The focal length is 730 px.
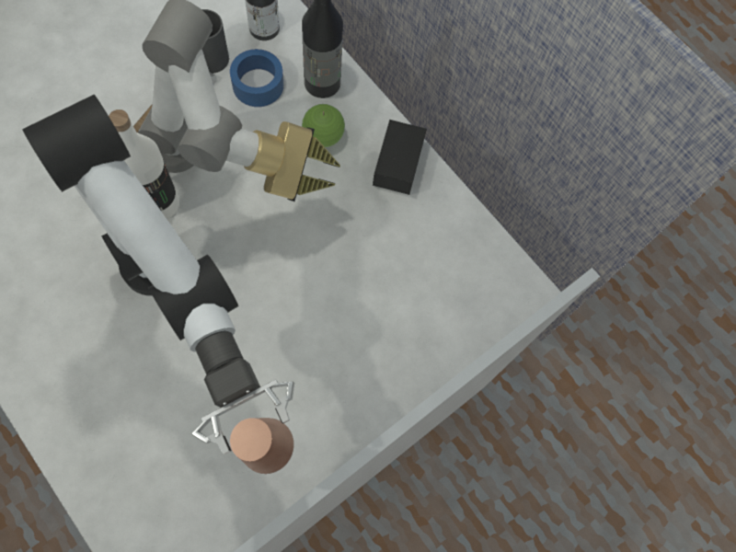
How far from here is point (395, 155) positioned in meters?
1.41

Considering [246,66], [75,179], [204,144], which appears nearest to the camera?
[75,179]

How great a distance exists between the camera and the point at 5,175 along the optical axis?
4.609 feet

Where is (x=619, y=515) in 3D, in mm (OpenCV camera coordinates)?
(713, 679, 2081)

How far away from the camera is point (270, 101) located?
148.2 cm

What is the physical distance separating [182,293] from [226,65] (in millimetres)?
690

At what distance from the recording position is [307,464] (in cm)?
125.5

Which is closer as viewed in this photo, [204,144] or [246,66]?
[204,144]

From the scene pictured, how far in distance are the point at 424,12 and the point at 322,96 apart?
1.230ft

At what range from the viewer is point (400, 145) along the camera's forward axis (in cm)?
141.8

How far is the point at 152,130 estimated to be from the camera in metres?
1.30

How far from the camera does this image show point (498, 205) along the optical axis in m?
1.95

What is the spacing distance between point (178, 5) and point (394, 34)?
0.91 metres

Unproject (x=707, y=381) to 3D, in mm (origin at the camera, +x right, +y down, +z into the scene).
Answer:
(1030, 320, 2230)

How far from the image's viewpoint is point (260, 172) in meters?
1.20

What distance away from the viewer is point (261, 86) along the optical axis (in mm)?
1449

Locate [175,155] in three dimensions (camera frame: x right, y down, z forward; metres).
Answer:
(-0.368, -0.229, 1.401)

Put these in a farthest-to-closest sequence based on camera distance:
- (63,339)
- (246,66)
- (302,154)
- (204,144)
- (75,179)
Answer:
(246,66)
(63,339)
(302,154)
(204,144)
(75,179)

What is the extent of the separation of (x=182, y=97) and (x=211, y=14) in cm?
42.3

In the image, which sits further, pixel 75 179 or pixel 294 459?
pixel 294 459

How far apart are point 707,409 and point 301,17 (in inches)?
64.21

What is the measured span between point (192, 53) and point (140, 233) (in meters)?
0.29

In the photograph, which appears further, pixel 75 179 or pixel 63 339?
pixel 63 339
